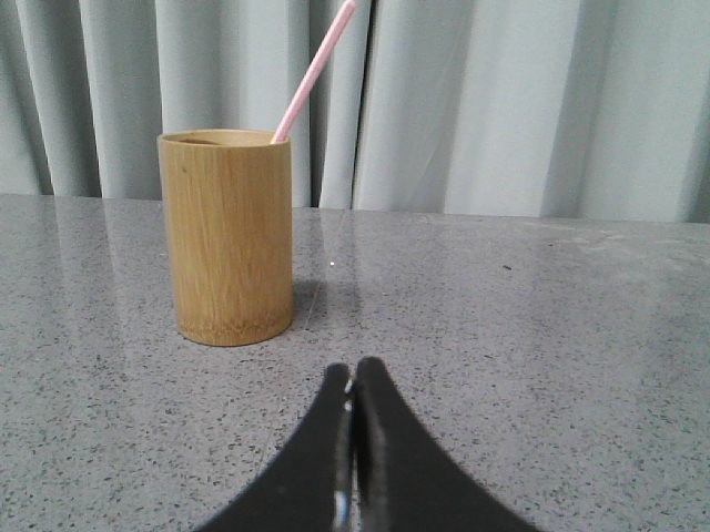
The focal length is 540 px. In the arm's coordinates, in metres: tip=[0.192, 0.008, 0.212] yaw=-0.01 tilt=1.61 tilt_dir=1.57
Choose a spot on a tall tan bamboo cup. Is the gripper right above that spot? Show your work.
Tall tan bamboo cup: pixel (227, 237)
Where the gripper would land: below the image
Error right in the image ≈ -0.080 m
Error up in the image ≈ 0.208 m
Image right, in the arm's axes = (cos(yaw), sin(yaw)) = (cos(-0.01), sin(-0.01)) = (1.000, -0.010)
Image up, in the arm's axes = (-sin(yaw), cos(yaw)) = (0.010, 1.000)
Move = error right × image right + error up × image up = -0.080 × (1.000, -0.010) + 0.208 × (0.010, 1.000) = (-0.078, 0.209) m
Goal = tip + move = (0.192, 0.008) + (-0.078, 0.209) = (0.114, 0.217) m
Length of the move = √((-0.078)² + 0.209²) = 0.223 m
Lined up (within 0.02 m)? 0.223 ≥ 0.02, so no
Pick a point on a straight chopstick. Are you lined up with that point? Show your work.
Straight chopstick: pixel (315, 72)
Where the gripper would land: below the image
Error right in the image ≈ -0.028 m
Error up in the image ≈ 0.267 m
Image right, in the arm's axes = (cos(yaw), sin(yaw)) = (cos(-0.01), sin(-0.01)) = (1.000, -0.010)
Image up, in the arm's axes = (-sin(yaw), cos(yaw)) = (0.010, 1.000)
Move = error right × image right + error up × image up = -0.028 × (1.000, -0.010) + 0.267 × (0.010, 1.000) = (-0.025, 0.267) m
Goal = tip + move = (0.192, 0.008) + (-0.025, 0.267) = (0.167, 0.275) m
Length of the move = √((-0.025)² + 0.267²) = 0.268 m
Lined up (within 0.02 m)? 0.268 ≥ 0.02, so no
